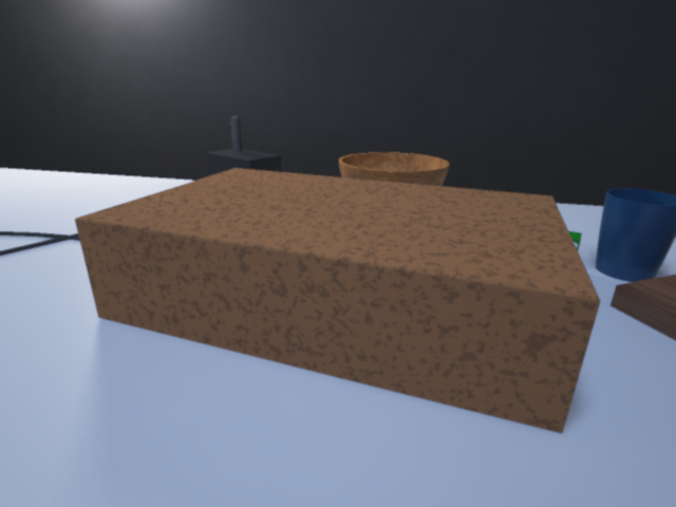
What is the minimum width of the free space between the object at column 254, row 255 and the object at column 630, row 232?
0.053 metres
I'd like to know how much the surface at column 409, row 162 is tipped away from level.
79 deg
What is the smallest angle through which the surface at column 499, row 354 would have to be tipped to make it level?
90 deg
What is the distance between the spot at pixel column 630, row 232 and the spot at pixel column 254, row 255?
0.263 metres
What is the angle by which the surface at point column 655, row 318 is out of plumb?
0 deg
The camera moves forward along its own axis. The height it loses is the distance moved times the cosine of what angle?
68 deg
